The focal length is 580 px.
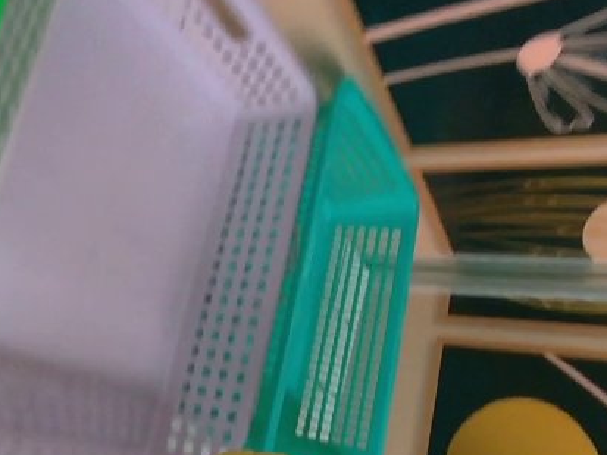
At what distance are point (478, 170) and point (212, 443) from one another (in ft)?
1.39

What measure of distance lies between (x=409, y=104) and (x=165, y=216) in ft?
0.92

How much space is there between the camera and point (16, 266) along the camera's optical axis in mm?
328

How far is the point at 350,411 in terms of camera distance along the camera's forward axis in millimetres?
626

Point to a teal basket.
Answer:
(344, 308)

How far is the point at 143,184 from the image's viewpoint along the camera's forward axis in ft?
1.40

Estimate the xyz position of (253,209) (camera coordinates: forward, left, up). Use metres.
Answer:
(0.488, 0.042, 0.015)

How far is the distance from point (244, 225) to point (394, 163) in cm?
21.9

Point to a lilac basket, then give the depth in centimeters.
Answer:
(116, 204), 40.3 centimeters

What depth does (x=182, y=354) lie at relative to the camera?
455 mm

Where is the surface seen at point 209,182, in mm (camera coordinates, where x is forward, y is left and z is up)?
(500, 81, 38)

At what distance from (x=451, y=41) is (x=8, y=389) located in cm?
43.5

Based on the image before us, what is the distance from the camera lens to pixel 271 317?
0.44m

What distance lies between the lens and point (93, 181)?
15.08 inches

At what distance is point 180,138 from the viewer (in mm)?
466

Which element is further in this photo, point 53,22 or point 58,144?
point 58,144

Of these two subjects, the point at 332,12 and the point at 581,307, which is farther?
the point at 581,307

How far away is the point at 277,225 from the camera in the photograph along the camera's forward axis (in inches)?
18.55
